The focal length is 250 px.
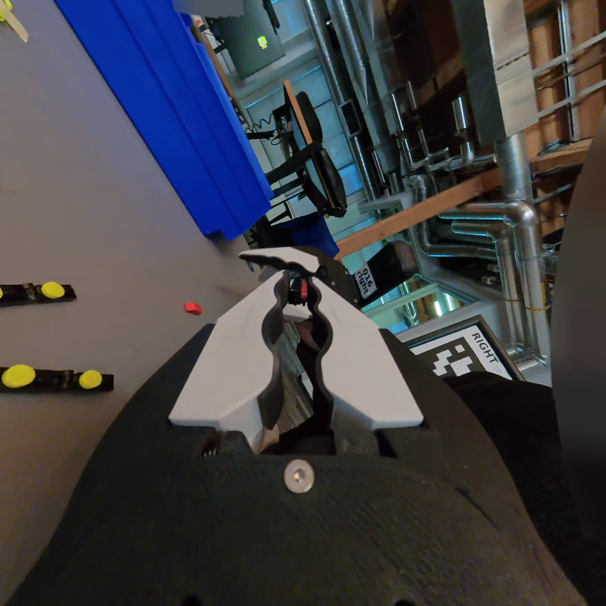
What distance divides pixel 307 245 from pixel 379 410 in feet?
8.224

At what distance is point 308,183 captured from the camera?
7.274ft

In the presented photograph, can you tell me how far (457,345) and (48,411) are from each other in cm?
85.6

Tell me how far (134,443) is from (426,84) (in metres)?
5.028

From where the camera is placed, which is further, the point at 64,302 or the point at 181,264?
the point at 181,264

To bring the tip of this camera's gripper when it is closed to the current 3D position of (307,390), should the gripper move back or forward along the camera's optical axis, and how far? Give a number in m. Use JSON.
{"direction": "forward", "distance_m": 3.055}

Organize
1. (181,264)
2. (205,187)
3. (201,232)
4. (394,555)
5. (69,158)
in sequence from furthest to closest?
(201,232) > (205,187) > (181,264) > (69,158) > (394,555)

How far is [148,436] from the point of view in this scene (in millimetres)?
61

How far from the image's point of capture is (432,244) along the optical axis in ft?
12.672

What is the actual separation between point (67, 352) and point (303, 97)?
179.8 centimetres

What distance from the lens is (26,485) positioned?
0.090m

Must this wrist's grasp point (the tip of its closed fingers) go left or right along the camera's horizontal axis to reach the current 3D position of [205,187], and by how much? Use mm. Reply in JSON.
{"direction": "left", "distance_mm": 121}

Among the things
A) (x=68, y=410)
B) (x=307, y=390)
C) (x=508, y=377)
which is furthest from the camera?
(x=307, y=390)

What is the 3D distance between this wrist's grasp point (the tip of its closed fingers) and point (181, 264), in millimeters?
163

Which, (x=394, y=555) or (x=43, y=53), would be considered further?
(x=43, y=53)

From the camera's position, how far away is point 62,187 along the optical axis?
0.158 meters

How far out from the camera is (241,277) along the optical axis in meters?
0.428

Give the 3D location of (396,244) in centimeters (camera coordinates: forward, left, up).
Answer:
(27.4, -10.0, 6.3)

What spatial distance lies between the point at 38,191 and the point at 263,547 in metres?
0.202

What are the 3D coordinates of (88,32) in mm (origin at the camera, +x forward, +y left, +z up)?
(249, 209, 265)

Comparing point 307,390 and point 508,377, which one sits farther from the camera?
point 307,390

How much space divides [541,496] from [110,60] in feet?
1.811

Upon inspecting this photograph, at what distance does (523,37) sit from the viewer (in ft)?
6.017

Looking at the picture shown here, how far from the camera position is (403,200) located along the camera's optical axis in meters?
4.029

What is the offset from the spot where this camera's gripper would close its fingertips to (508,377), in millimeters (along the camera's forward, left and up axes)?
(533, -555, -214)

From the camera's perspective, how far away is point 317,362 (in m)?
0.083

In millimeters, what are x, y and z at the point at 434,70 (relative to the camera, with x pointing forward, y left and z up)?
(3433, -1775, 3143)
